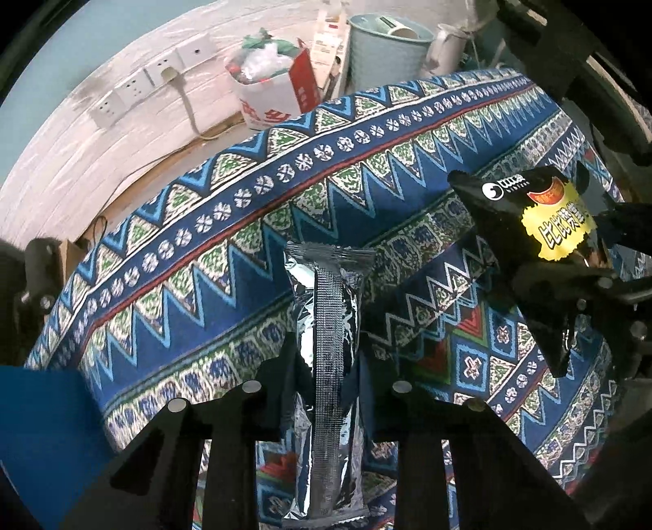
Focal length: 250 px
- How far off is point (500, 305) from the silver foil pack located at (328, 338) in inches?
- 4.6 inches
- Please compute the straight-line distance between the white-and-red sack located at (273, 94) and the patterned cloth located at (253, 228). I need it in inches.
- 16.7 inches
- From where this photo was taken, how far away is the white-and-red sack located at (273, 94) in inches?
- 15.3 inches
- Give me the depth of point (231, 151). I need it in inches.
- 5.1 inches
